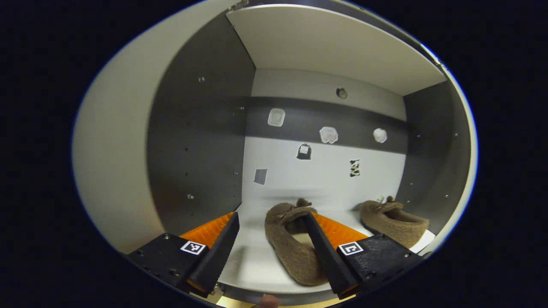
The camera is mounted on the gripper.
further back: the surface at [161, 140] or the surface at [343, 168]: the surface at [343, 168]
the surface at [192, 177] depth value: 14 cm
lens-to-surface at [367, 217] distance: 22 cm
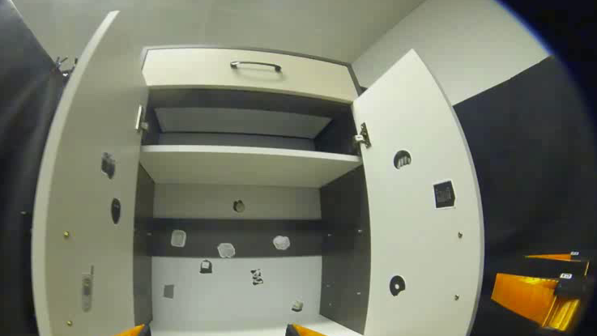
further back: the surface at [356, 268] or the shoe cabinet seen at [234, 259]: the shoe cabinet seen at [234, 259]
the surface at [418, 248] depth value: 38 cm
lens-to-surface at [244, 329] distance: 51 cm
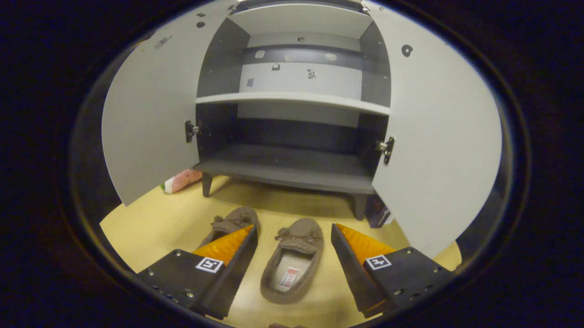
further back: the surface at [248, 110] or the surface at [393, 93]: the surface at [248, 110]
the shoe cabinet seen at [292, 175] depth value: 34 cm
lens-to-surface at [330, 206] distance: 42 cm
